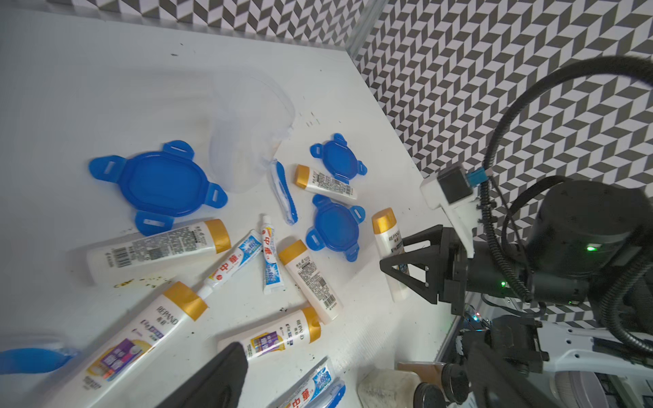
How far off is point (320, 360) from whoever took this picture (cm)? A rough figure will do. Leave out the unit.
32
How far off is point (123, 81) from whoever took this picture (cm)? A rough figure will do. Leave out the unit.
31
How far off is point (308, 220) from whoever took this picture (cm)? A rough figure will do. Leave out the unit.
39
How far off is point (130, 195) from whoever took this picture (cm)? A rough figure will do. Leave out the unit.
26
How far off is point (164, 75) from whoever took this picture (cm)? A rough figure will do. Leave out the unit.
34
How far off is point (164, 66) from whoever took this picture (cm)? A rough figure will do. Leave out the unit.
35
